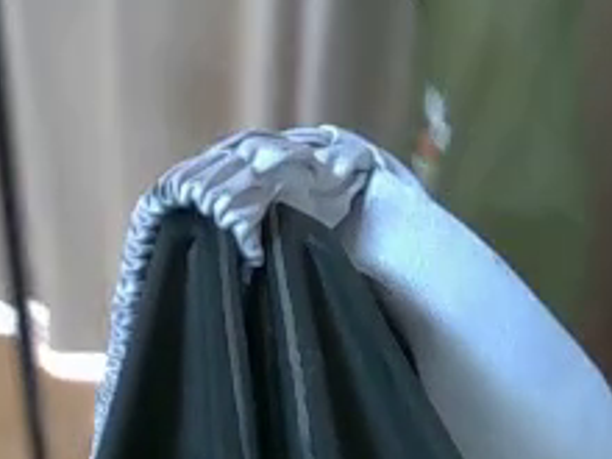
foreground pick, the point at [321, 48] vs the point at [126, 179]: point at [321, 48]
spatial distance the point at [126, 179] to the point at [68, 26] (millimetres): 173
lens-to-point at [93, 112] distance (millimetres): 904
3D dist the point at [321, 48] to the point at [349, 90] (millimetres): 40
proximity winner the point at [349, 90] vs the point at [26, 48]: point at [349, 90]
